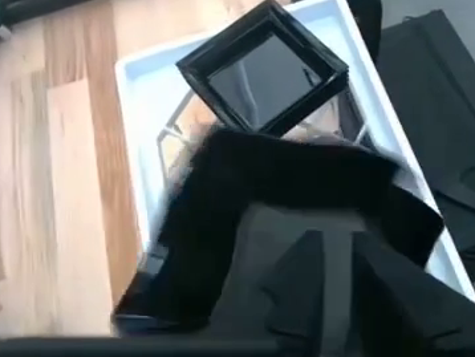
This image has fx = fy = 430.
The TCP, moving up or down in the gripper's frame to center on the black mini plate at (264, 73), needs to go 2.6 cm up.
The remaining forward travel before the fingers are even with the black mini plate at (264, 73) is 13.2 cm.
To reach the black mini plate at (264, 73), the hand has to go left.
